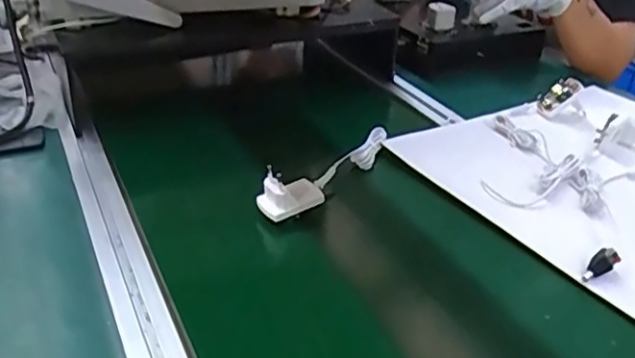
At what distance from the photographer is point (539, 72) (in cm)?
105.8

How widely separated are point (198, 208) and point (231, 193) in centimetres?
5.2

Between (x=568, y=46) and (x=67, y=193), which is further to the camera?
(x=568, y=46)

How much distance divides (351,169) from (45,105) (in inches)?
15.09

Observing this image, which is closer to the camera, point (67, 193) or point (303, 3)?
point (67, 193)

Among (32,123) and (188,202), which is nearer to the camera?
(32,123)

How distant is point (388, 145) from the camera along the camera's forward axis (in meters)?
0.748

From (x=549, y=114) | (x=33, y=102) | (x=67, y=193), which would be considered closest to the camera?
(x=67, y=193)

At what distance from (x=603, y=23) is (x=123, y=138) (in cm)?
80.2

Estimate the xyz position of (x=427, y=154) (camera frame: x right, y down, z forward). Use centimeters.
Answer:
(13.1, -2.9, 73.8)

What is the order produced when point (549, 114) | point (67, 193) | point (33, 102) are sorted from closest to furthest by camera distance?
point (67, 193)
point (33, 102)
point (549, 114)

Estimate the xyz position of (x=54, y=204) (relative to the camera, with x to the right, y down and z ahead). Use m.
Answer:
(-0.273, 0.026, 0.647)

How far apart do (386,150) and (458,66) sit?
0.309 m

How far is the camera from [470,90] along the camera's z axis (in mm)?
1016

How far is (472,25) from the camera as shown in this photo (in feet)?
3.396

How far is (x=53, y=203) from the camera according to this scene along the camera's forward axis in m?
0.648

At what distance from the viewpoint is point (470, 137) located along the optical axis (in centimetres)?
78.0

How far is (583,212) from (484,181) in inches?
4.13

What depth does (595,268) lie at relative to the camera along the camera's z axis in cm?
55.4

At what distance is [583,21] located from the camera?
3.238ft

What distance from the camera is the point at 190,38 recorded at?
869 millimetres

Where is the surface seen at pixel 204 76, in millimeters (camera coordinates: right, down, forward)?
(-260, -235, 1428)

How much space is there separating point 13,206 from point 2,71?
0.279 m
